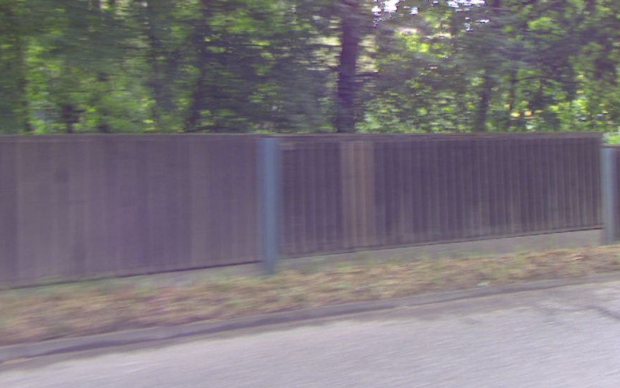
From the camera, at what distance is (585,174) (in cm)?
751

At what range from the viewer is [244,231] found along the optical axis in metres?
5.68

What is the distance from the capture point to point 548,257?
269 inches

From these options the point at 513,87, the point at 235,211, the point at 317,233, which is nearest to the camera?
the point at 235,211

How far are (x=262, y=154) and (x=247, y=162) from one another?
14cm

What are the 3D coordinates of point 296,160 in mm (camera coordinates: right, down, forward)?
(-117, -271, 5854)

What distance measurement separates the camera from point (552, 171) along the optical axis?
7.24 meters

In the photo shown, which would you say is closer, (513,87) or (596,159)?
(596,159)

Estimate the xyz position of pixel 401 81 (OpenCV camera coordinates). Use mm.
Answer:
(1029, -1230, 7905)

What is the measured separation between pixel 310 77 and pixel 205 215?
7.44 feet

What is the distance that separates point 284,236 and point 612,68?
8170mm

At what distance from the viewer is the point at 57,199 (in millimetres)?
4893

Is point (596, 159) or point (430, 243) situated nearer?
point (430, 243)

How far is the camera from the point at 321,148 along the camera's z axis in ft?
19.7

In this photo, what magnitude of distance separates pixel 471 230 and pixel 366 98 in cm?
305

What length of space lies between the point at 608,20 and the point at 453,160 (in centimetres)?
525

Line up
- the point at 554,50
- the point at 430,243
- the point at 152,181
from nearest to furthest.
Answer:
the point at 152,181
the point at 430,243
the point at 554,50

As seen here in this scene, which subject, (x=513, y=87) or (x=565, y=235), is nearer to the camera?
(x=565, y=235)

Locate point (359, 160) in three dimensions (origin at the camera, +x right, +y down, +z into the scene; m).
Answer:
(0.43, -0.29, 6.16)

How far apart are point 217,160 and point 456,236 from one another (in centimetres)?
251

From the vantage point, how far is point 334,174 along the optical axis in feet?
19.9

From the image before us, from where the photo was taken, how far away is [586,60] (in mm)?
11401

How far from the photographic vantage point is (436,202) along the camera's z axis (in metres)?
6.56
